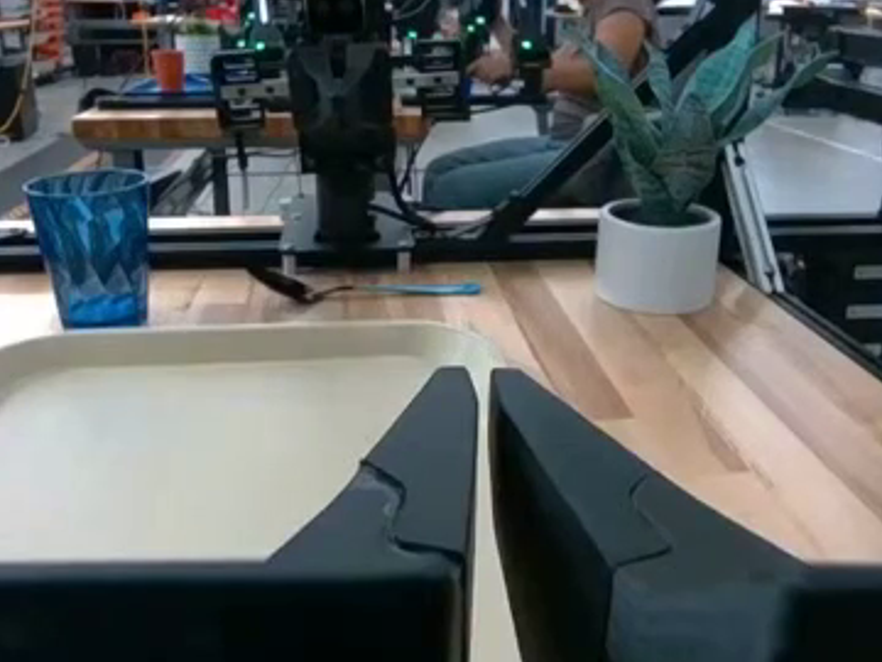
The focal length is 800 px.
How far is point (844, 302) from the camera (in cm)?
80.5
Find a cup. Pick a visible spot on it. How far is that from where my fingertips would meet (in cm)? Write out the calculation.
Where the fingertips would meet: pixel (500, 410), depth ≈ 11.0 cm
Cup: pixel (86, 204), depth ≈ 55.2 cm
Ahead = object depth − fingertip depth = 55.2 − 11.0 = 44.2 cm
Right of the fingertips ≈ -24.7 cm
Down from the fingertips ≈ -6.5 cm
Total distance = √(ahead² + right² + down²) = √(44.2² + (-24.7)² + (-6.5)²) = 51.0 cm
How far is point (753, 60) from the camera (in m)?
0.636
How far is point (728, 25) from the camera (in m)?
0.698
